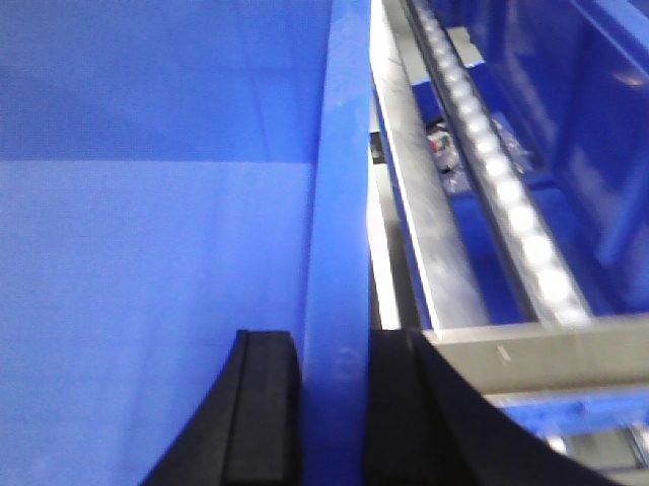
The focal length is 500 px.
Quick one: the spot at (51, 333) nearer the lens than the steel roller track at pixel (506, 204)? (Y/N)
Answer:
Y
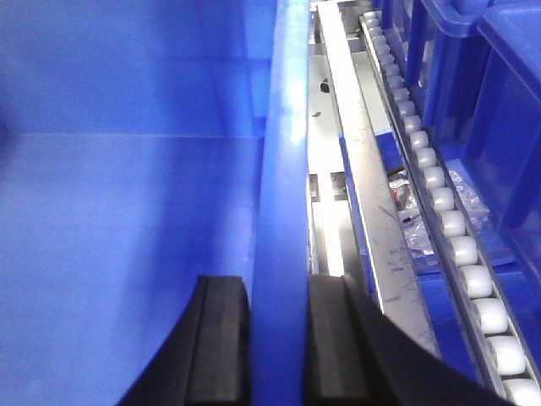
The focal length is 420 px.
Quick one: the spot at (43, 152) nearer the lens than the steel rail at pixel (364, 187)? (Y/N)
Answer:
Y
